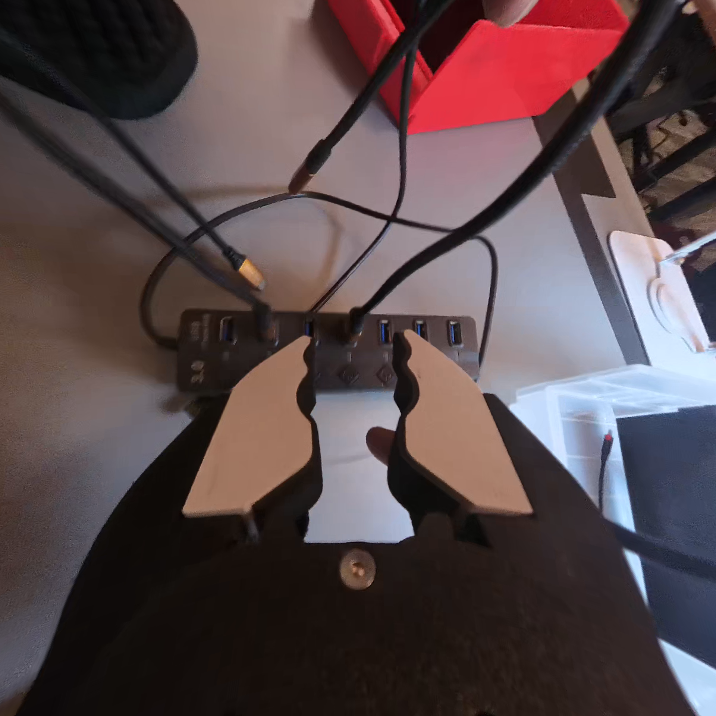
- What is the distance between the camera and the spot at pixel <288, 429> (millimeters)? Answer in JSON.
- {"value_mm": 81}
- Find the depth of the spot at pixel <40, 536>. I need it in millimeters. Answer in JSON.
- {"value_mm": 143}
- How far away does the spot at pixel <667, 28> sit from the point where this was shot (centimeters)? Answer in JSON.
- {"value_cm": 119.5}
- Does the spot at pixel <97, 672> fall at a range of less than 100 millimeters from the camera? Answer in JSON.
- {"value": true}
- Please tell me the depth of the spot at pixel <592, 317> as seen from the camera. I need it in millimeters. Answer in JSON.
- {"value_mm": 352}
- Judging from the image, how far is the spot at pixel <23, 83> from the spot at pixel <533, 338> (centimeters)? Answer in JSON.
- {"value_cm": 43.2}
